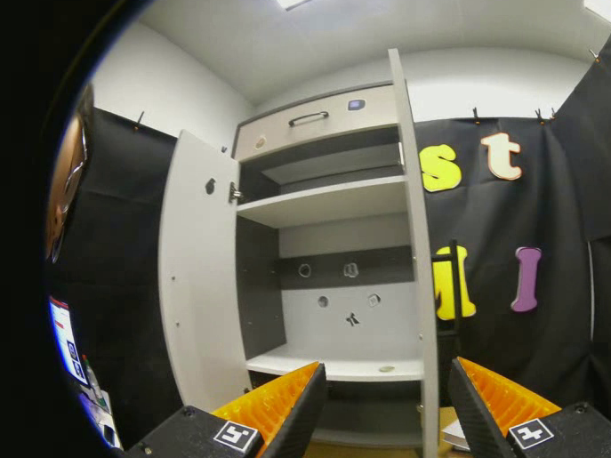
the spot at (601, 245) to the spot at (307, 424) depth separation: 489 millimeters
the black handle seen at (454, 285) depth value: 838 millimeters
est. distance the spot at (601, 245) to the spot at (505, 279): 536 millimeters
depth to the spot at (527, 151): 886 millimeters
nearest pick (the spot at (474, 394), the spot at (379, 197)): the spot at (474, 394)
